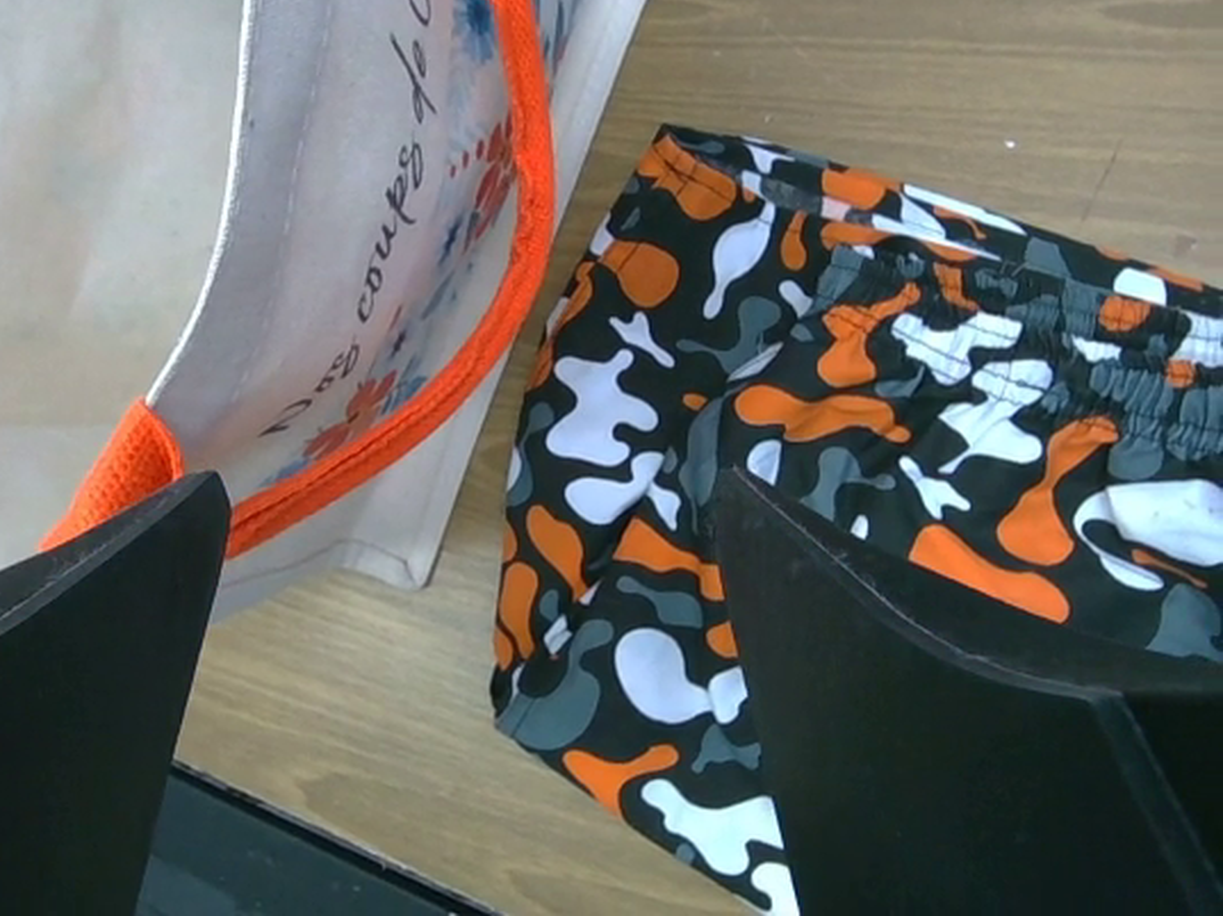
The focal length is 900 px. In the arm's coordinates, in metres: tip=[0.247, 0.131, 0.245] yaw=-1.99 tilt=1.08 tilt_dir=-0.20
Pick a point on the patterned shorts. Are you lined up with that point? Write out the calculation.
Patterned shorts: at (982, 390)
Going straight down, the gripper lands at: (697, 507)
Gap right in the picture ≈ 0.101 m
Gap up in the picture ≈ 0.037 m
Picture right, in the arm's axes = (cos(yaw), sin(yaw)) = (cos(-1.99), sin(-1.99)) = (-0.407, -0.913)
Picture up, in the arm's axes = (-sin(yaw), cos(yaw)) = (0.913, -0.407)
Move = gap right * picture right + gap up * picture up = 0.101 * (-0.407, -0.913) + 0.037 * (0.913, -0.407) = (-0.007, -0.107) m
New position = tip + move = (0.247, 0.131) + (-0.007, -0.107) = (0.240, 0.024) m
Distance to move = sqrt((-0.007)^2 + (-0.107)^2) = 0.107 m
Lined up (within 0.02 m)? 0.107 >= 0.02, so no
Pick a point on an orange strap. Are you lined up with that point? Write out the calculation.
Orange strap: at (142, 461)
Going straight down, the gripper lands at: (697, 507)
Gap right in the picture ≈ -0.065 m
Gap up in the picture ≈ 0.007 m
Picture right, in the arm's axes = (cos(yaw), sin(yaw)) = (cos(-1.99), sin(-1.99)) = (-0.407, -0.913)
Picture up, in the arm's axes = (-sin(yaw), cos(yaw)) = (0.913, -0.407)
Move = gap right * picture right + gap up * picture up = -0.065 * (-0.407, -0.913) + 0.007 * (0.913, -0.407) = (0.033, 0.056) m
New position = tip + move = (0.247, 0.131) + (0.033, 0.056) = (0.280, 0.187) m
Distance to move = sqrt(0.033^2 + 0.056^2) = 0.065 m
Lined up (within 0.02 m)? 0.065 >= 0.02, so no
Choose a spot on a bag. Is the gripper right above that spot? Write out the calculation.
Bag: at (30, 39)
Going straight down, the gripper lands at: (697, 507)
Gap right in the picture ≈ -0.192 m
Gap up in the picture ≈ 0.160 m
Picture right, in the arm's axes = (cos(yaw), sin(yaw)) = (cos(-1.99), sin(-1.99)) = (-0.407, -0.913)
Picture up, in the arm's axes = (-sin(yaw), cos(yaw)) = (0.913, -0.407)
Move = gap right * picture right + gap up * picture up = -0.192 * (-0.407, -0.913) + 0.160 * (0.913, -0.407) = (0.224, 0.110) m
New position = tip + move = (0.247, 0.131) + (0.224, 0.110) = (0.471, 0.241) m
Distance to move = sqrt(0.224^2 + 0.110^2) = 0.250 m
Lined up (within 0.02 m)? 0.250 >= 0.02, so no
